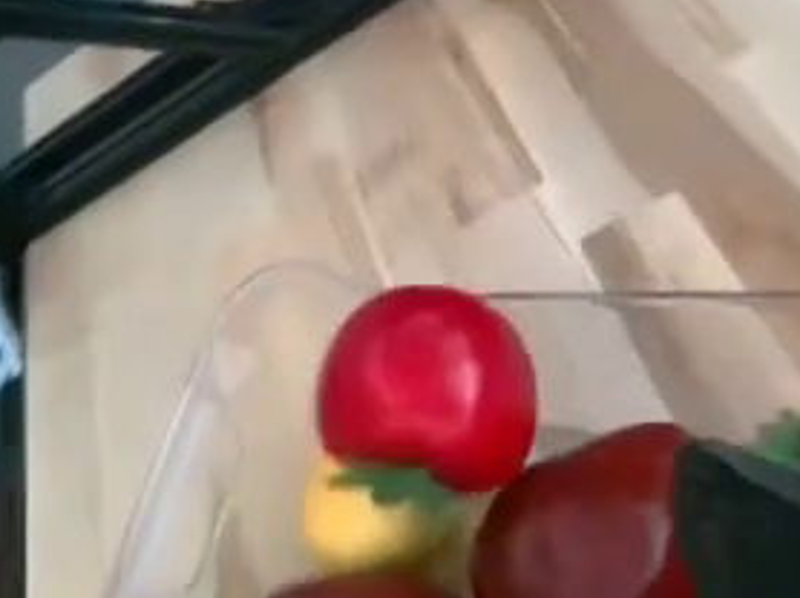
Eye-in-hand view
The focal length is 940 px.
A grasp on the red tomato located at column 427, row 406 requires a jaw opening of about 2.6 inches.
